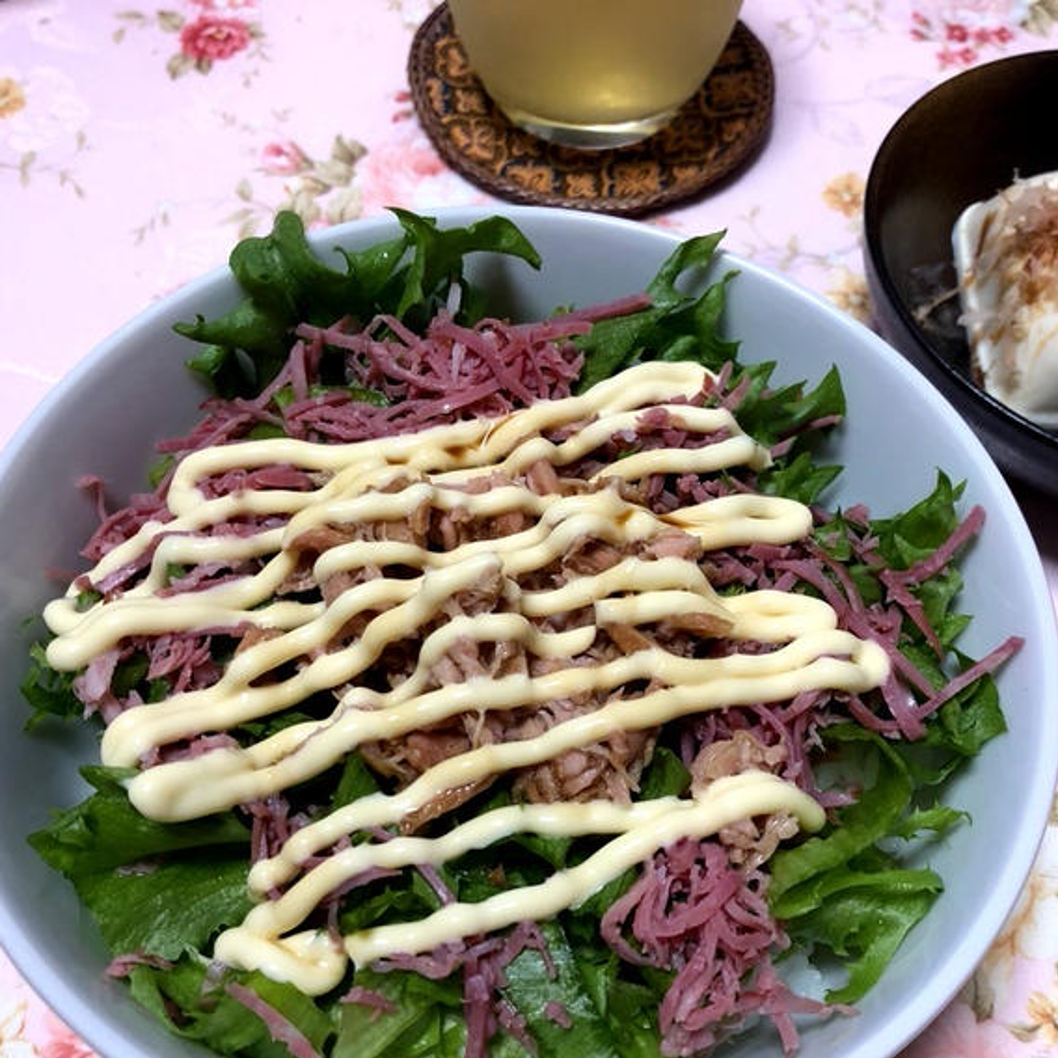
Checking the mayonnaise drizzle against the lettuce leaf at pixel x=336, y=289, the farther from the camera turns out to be the lettuce leaf.
